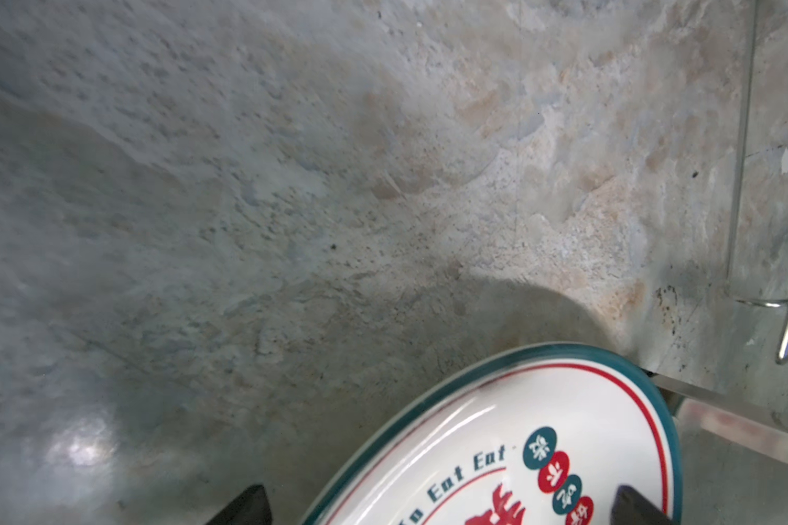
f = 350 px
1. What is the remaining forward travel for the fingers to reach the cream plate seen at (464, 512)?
About 2.3 centimetres.
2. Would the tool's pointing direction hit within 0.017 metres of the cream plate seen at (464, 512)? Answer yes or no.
No.
